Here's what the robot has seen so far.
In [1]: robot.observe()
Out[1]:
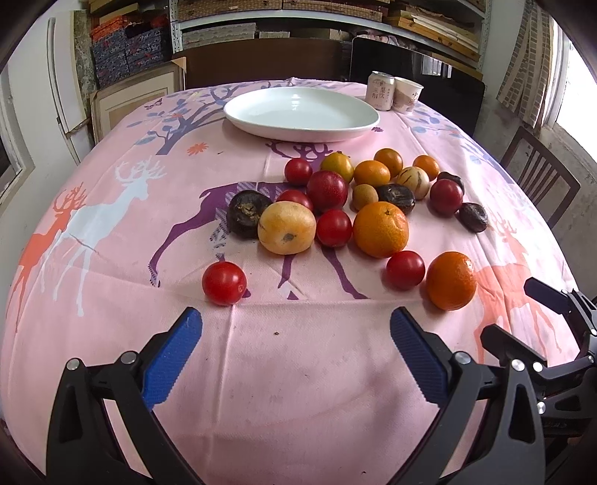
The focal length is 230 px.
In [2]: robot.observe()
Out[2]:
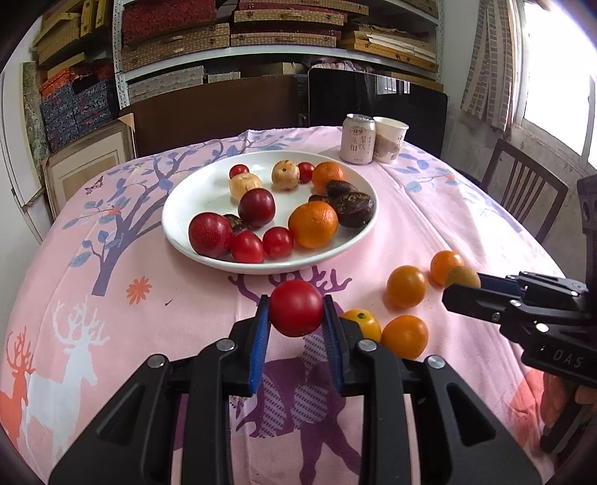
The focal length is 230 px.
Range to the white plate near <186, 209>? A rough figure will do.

0.26m.

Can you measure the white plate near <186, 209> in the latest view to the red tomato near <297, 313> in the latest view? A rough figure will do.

0.22m.

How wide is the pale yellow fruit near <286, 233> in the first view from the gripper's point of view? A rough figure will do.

0.04m.

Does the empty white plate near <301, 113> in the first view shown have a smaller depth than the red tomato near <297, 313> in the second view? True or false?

False.

